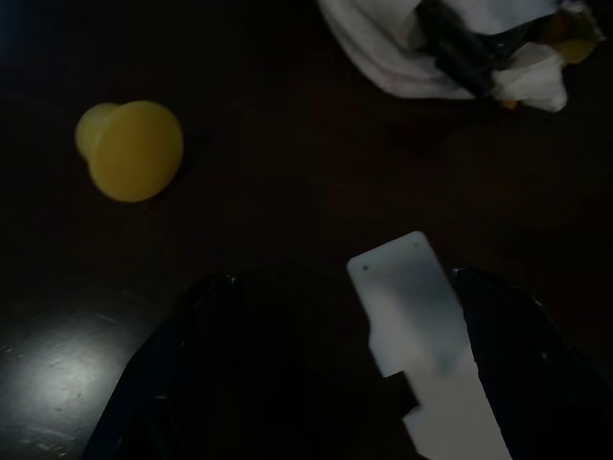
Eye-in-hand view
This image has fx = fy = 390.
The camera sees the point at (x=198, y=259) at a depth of 5.0 in.
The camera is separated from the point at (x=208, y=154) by 5.5 in.
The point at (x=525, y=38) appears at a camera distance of 5.2 in.
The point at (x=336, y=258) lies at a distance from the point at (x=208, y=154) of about 2.3 in.
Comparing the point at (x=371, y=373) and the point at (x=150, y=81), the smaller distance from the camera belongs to the point at (x=371, y=373).
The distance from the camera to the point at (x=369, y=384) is 4.5 in.
